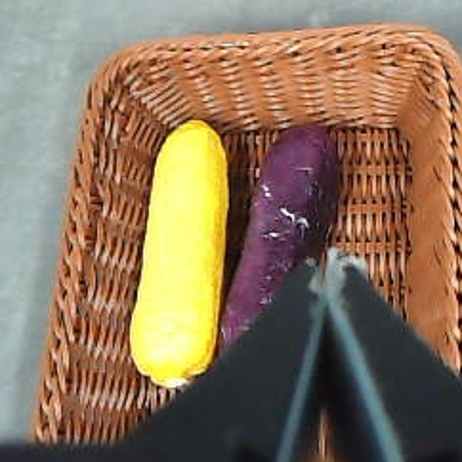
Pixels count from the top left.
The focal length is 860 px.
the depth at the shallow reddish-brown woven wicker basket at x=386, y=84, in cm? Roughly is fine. 44 cm.
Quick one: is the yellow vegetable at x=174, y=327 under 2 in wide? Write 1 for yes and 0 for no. 1
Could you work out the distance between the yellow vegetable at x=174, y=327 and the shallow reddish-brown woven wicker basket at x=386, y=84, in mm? 159 mm.
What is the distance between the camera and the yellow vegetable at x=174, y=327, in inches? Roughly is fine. 15 in.
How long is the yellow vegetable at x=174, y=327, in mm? 129 mm.
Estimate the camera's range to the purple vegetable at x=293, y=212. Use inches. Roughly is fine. 16 in.
